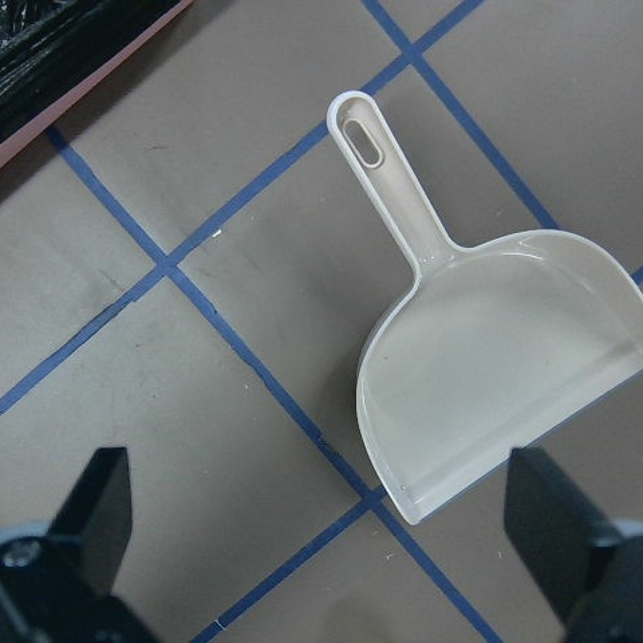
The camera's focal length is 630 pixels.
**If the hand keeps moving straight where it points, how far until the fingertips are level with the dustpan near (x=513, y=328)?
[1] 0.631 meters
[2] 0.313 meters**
[2] 0.313 meters

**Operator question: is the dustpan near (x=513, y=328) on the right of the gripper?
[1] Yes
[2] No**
[1] Yes

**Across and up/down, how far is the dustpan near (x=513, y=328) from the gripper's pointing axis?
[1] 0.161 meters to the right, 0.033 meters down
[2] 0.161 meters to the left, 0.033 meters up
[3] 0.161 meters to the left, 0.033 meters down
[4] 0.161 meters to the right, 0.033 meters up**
[1] 0.161 meters to the right, 0.033 meters down

